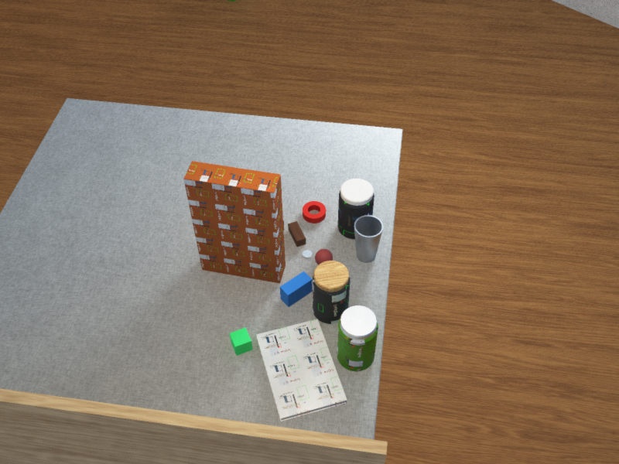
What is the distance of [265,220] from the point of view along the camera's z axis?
1.485 meters

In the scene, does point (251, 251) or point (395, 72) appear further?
point (395, 72)

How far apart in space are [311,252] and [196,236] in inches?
11.48

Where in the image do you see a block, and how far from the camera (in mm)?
(296, 233), 1719 mm

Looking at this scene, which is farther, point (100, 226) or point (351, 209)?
point (100, 226)

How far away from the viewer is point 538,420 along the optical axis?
2.363m

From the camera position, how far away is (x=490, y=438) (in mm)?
2323

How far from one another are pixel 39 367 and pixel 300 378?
564mm

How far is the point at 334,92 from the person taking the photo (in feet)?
11.474

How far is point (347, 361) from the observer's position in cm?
147.0

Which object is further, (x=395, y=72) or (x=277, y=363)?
(x=395, y=72)

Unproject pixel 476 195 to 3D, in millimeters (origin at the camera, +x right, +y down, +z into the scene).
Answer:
(724, -159, 3037)

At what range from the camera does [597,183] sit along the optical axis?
3077 millimetres

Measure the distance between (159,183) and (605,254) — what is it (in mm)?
1871

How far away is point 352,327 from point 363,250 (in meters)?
0.288

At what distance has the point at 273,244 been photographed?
5.060 ft

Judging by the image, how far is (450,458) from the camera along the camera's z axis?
7.474 feet

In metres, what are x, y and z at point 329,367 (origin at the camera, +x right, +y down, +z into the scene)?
(0.042, 0.289, 1.489)
